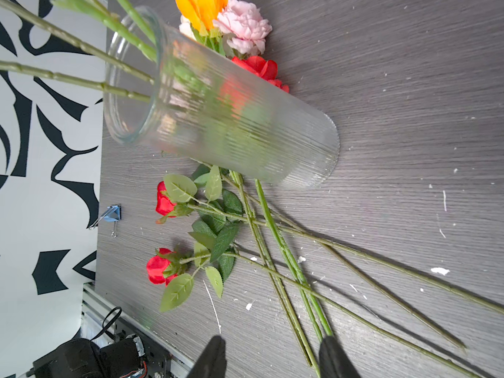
Drawing a vertical line through the red rose seen at column 157, row 264, how many of the green stem seen at column 283, row 245 and the red rose seen at column 157, row 264 lie strictly to its left in the picture: none or one?
[A] one
[B] none
[B]
Suppose the red rose seen at column 157, row 264 is dragged straight away from the green stem seen at column 283, row 245. Which way does it move in the camera's view, left or right?
[A] left
[B] right
[A]
